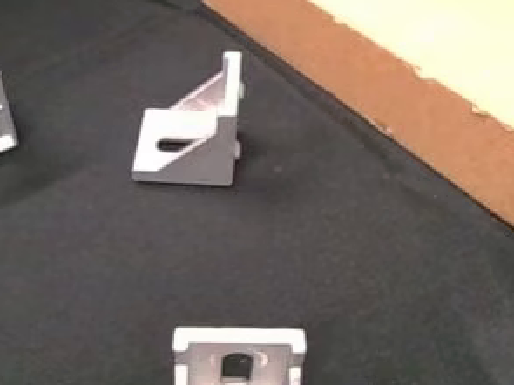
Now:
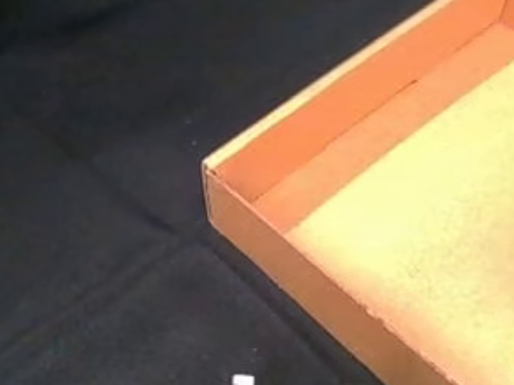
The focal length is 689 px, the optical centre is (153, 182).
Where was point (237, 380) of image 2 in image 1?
[227, 56]
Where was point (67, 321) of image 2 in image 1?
[80, 63]
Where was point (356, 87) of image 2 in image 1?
out of view
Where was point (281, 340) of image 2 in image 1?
[263, 77]
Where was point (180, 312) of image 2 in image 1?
[178, 59]
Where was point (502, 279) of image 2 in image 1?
[449, 43]
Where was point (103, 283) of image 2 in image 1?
[112, 39]
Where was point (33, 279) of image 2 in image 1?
[51, 36]
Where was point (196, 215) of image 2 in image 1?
out of view
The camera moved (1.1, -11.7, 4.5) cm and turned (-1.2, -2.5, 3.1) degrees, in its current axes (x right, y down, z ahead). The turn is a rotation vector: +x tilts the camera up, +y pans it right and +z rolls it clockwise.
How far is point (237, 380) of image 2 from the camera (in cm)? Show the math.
In image 1: (227, 56)
Lens distortion: small
With the camera's turn undone = (227, 56) rotated by (1.2, 2.5, -3.1) degrees = (251, 36)
Disparity in y = 36 - 380 = -344 px
Pixels from centre = 36 - 182 = -146 px
Depth = (focal length · move down - pixels from centre · move ahead) / disparity = (689 · (-11.7) - (-146) · 4.5) / (-344) = (-8061.3 - (-657)) / (-344) = -7404.3 / (-344) = 21.5 cm
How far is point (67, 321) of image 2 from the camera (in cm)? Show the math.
In image 1: (80, 63)
Lens distortion: small
With the camera's turn undone = (80, 63) rotated by (1.2, 2.5, -3.1) degrees = (103, 52)
Disparity in y = 52 - 321 = -269 px
Pixels from centre = 52 - 182 = -130 px
Depth = (focal length · move down - pixels from centre · move ahead) / disparity = (689 · (-11.7) - (-130) · 4.5) / (-269) = (-8061.3 - (-585)) / (-269) = -7476.3 / (-269) = 27.8 cm
